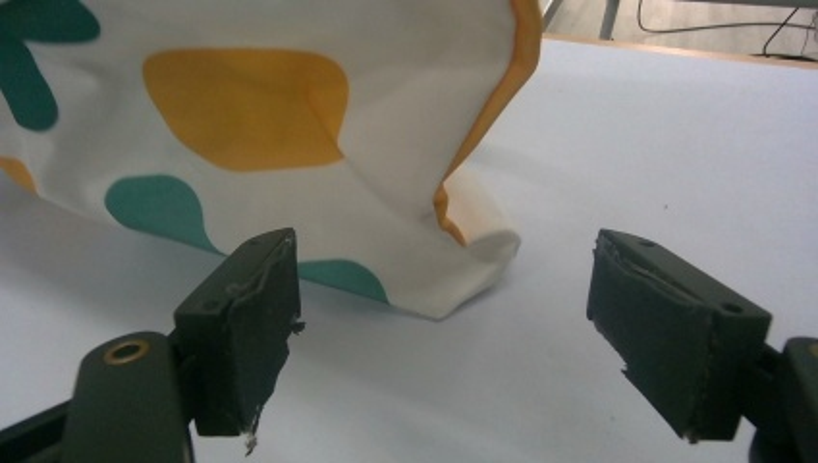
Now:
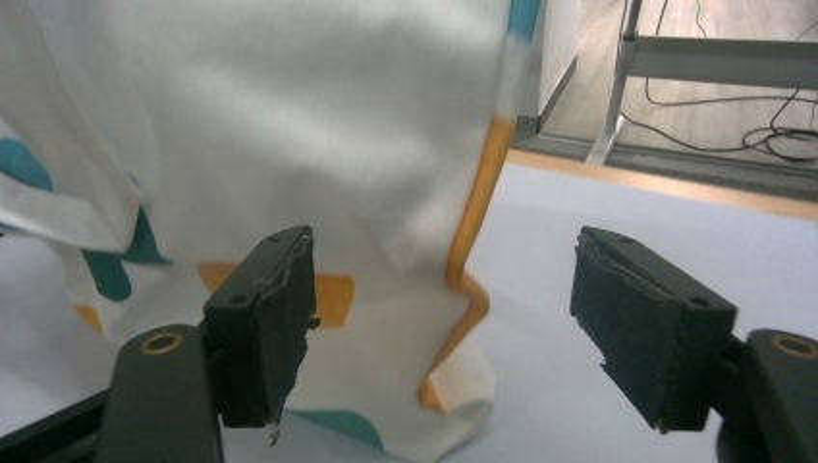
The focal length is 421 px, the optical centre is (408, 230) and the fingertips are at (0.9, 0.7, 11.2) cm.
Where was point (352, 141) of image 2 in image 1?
out of view
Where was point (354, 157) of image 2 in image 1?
out of view
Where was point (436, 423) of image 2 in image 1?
[452, 266]
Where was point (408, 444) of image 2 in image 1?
[417, 293]
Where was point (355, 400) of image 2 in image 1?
[352, 245]
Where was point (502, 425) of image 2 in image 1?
[525, 275]
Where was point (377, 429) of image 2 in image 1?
[379, 279]
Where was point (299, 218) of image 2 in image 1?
out of view
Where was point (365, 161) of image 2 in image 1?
out of view
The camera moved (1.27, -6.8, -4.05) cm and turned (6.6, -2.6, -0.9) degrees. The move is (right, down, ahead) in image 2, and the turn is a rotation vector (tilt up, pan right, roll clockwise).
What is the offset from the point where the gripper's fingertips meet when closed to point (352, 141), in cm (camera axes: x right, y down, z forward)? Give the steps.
Same point in image 1: out of view, so can't triangulate
Estimated depth ≈ 13.4 cm
Right of the camera = (x - centre x) × depth / focal length = (352 - 408) × 13.4 / 421 = -1.8 cm
Down from the camera = (y - centre y) × depth / focal length = (141 - 230) × 13.4 / 421 = -2.8 cm
Offset = (right, down, depth) - fingertips = (-1.8, -2.8, 13.4) - (0.9, 0.7, 11.2) = (-2.7, -3.5, 2.2) cm
Would the fingertips close on that exact spot? no
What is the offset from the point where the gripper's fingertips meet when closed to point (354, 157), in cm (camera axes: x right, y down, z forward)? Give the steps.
Same point in image 1: out of view, so can't triangulate
Estimated depth ≈ 13.4 cm
Right of the camera = (x - centre x) × depth / focal length = (354 - 408) × 13.4 / 421 = -1.7 cm
Down from the camera = (y - centre y) × depth / focal length = (157 - 230) × 13.4 / 421 = -2.3 cm
Offset = (right, down, depth) - fingertips = (-1.7, -2.3, 13.4) - (0.9, 0.7, 11.2) = (-2.6, -3.0, 2.2) cm
Would the fingertips close on that exact spot? no
